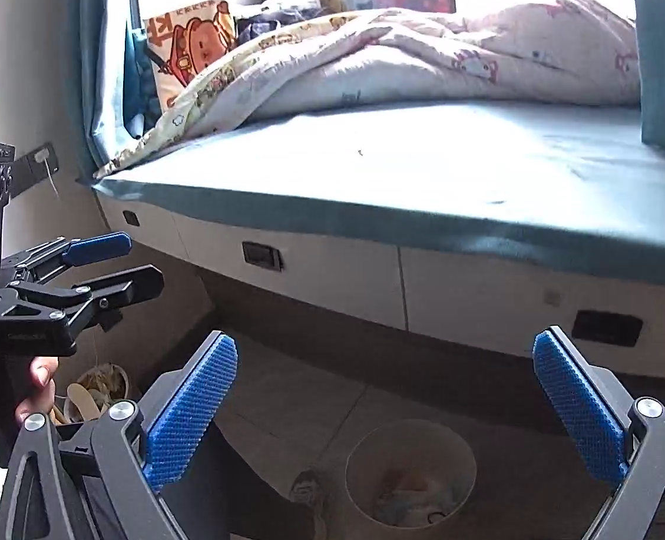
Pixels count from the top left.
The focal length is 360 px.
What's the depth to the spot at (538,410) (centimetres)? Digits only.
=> 73.8
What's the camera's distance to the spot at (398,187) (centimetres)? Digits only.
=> 36.1
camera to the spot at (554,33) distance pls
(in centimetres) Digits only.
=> 49.9
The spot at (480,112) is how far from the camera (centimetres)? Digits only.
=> 59.0
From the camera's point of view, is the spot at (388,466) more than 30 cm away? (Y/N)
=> Y
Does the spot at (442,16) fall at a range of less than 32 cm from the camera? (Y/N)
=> N
